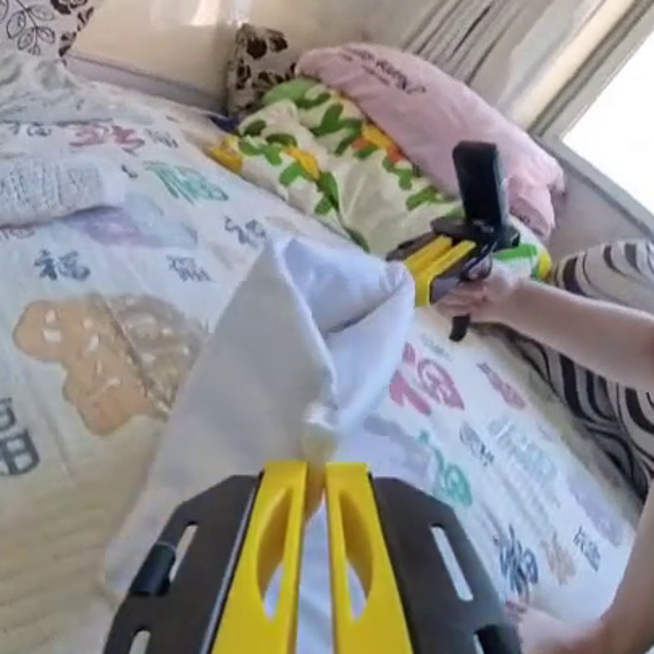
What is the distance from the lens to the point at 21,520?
0.216 meters

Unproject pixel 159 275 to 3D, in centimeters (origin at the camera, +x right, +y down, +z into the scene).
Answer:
(-19.5, -6.7, 52.0)

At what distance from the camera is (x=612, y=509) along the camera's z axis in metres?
0.745

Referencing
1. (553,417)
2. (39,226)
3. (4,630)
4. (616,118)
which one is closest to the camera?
(4,630)

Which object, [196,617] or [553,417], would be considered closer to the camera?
[196,617]

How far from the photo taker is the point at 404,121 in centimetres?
123.7

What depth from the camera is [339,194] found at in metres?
1.128

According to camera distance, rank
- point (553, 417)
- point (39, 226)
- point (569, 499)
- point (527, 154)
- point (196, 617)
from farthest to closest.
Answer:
point (527, 154) → point (553, 417) → point (569, 499) → point (39, 226) → point (196, 617)

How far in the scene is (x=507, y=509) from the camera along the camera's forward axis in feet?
1.705

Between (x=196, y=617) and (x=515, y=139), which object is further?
(x=515, y=139)

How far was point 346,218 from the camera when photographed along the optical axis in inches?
43.97

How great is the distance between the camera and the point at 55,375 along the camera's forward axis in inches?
12.75

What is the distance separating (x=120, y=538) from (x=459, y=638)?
0.777ft

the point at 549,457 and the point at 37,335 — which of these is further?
the point at 549,457

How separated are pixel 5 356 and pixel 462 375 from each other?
0.684 meters

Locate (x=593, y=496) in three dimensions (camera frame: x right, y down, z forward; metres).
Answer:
(0.511, 0.292, 0.730)

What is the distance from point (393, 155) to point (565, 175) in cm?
69.0

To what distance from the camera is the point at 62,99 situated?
2.594ft

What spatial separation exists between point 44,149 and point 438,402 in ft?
2.512

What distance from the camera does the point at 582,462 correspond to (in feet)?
2.739

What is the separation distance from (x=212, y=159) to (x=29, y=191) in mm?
619

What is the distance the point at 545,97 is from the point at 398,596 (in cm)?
205.1

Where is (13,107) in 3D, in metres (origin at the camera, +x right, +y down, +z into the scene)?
(-0.567, -0.452, 0.701)
